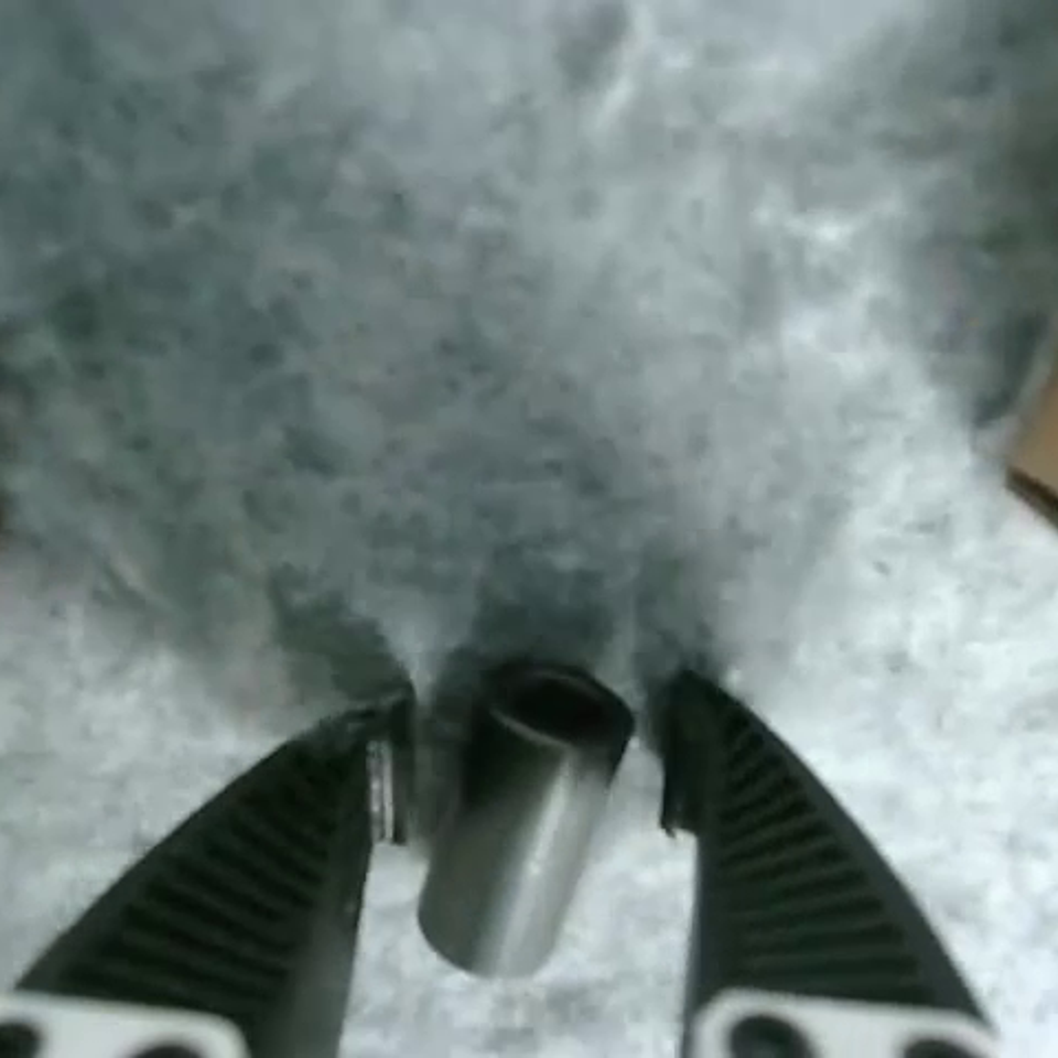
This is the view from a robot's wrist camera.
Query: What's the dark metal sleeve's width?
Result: about 15 mm
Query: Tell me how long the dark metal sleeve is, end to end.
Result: about 36 mm
